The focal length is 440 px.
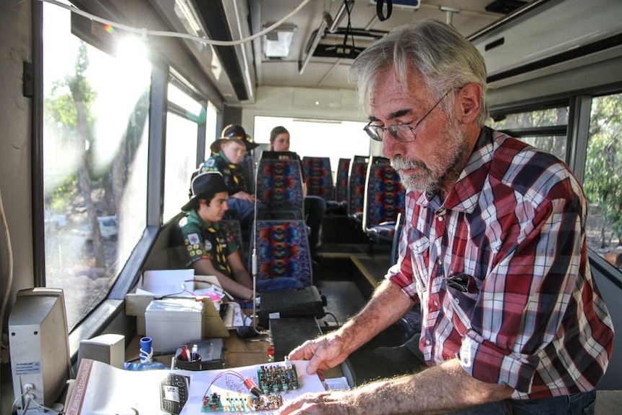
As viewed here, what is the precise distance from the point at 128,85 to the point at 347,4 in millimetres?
1341

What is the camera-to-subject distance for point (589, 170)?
314cm

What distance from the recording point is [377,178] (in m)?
5.30

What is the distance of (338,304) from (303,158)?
353 centimetres

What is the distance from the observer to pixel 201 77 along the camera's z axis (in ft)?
14.9

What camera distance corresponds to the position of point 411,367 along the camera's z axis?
199cm

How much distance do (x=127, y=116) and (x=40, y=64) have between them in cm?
136

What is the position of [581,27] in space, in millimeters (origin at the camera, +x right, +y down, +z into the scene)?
(1518, -1010, 2476)

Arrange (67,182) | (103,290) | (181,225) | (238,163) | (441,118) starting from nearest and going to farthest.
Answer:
1. (441,118)
2. (67,182)
3. (103,290)
4. (181,225)
5. (238,163)

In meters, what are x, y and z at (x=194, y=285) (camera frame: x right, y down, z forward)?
(-0.55, 0.37, 2.08)

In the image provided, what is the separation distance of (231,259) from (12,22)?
2201 mm

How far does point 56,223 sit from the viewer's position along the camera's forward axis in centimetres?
166

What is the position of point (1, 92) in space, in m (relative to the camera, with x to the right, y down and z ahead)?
(-0.79, -0.29, 1.12)

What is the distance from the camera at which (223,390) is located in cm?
114

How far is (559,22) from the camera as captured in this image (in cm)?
265

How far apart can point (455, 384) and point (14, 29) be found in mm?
1376

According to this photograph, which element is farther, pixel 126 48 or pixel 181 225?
pixel 181 225

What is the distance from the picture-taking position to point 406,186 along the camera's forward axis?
1169 millimetres

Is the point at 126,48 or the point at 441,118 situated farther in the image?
the point at 126,48

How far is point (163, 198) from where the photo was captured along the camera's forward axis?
10.3 ft

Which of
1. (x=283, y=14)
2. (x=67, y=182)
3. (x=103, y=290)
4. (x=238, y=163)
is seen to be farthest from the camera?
(x=238, y=163)

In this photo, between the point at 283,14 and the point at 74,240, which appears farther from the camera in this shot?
the point at 283,14

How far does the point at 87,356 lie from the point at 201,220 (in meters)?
1.69
